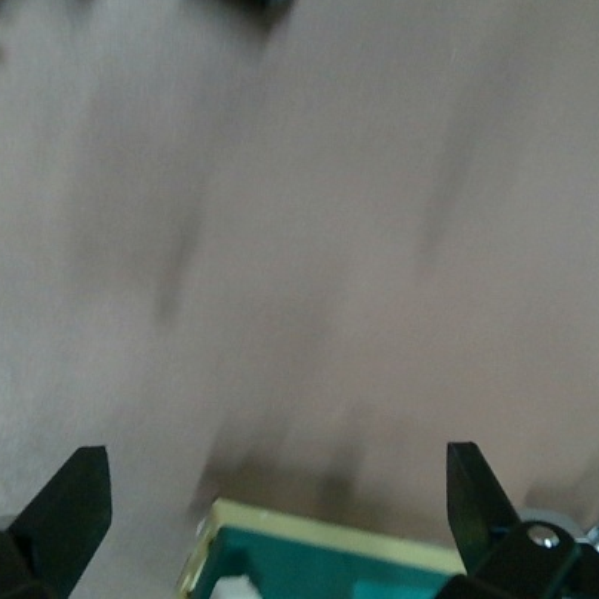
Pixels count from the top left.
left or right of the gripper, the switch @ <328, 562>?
Right

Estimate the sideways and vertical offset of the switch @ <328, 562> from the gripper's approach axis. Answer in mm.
Right: 16 millimetres, down: 67 millimetres

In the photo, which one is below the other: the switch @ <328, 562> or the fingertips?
The switch @ <328, 562>

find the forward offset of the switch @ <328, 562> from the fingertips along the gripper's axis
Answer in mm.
Approx. 47 millimetres

